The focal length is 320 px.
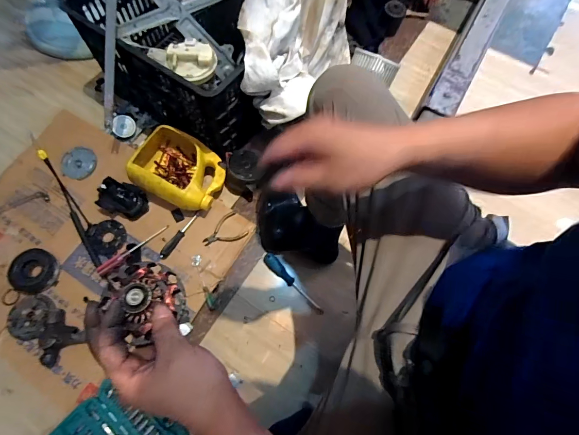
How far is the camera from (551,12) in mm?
1297

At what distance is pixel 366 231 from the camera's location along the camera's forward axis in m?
0.486

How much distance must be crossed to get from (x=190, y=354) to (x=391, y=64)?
0.958m

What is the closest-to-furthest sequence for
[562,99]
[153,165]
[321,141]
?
[321,141]
[562,99]
[153,165]

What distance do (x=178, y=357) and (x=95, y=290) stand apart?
664mm

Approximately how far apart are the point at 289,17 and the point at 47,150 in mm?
777

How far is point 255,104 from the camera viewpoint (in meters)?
0.820

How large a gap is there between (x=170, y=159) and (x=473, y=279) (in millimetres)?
793

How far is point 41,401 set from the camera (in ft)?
2.323

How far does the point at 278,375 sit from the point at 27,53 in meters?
1.326

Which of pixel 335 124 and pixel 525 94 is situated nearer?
pixel 335 124

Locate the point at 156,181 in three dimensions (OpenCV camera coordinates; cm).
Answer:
(-33.1, -8.9, 77.9)

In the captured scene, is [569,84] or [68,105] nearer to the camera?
[68,105]

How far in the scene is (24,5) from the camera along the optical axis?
44.47 inches

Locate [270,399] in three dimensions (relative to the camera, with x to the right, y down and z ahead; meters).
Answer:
(-0.045, 0.407, 0.712)

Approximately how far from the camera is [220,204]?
88.8 cm

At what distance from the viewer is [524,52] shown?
1.200m

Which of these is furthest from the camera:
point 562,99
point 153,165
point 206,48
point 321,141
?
point 153,165

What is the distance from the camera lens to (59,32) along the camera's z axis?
42.04 inches

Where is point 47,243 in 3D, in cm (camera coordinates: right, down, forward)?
(-64.5, 6.9, 81.9)

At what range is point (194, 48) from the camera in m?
0.743

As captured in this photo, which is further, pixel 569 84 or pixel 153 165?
pixel 569 84

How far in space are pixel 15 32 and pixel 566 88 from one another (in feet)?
6.512
